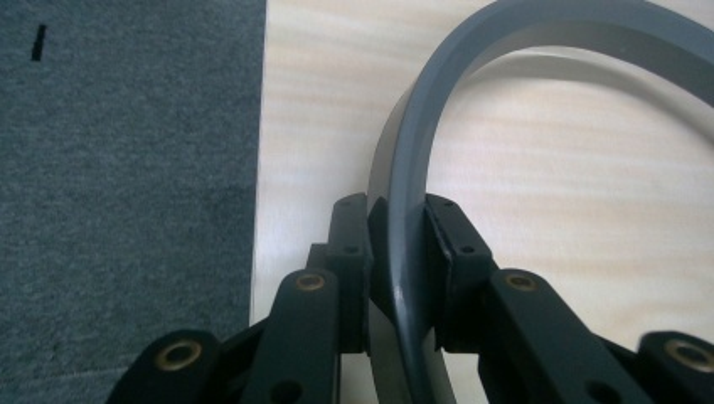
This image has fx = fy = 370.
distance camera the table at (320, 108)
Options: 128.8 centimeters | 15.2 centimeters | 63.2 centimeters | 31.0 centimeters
15.2 centimeters

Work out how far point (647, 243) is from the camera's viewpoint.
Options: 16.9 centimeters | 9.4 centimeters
16.9 centimeters

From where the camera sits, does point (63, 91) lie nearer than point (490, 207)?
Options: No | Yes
No

